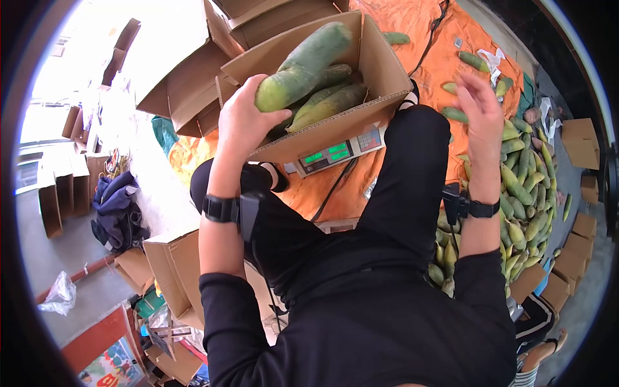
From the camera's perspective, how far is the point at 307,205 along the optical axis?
732 mm

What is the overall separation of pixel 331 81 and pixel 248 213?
0.415 metres

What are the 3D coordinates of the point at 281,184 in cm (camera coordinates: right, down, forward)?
(-13.5, -3.2, 71.5)

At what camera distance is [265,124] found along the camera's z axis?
0.256 meters

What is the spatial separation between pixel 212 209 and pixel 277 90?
0.187m

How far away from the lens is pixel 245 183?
15.48 inches

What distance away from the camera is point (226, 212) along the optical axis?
0.253m

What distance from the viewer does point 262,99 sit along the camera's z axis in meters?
0.247

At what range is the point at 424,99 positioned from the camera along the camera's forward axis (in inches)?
25.46

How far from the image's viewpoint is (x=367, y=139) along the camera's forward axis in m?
0.629

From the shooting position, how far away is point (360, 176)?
714mm

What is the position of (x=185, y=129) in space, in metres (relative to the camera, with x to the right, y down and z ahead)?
(-0.493, -0.238, 0.586)

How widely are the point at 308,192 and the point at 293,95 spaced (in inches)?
18.82

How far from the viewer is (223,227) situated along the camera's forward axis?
0.255 meters

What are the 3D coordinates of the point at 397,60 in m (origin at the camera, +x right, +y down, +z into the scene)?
(0.137, -0.234, 0.274)

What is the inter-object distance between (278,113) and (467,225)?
35.6cm

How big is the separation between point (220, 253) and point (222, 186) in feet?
0.333

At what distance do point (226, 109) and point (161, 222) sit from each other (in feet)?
3.708
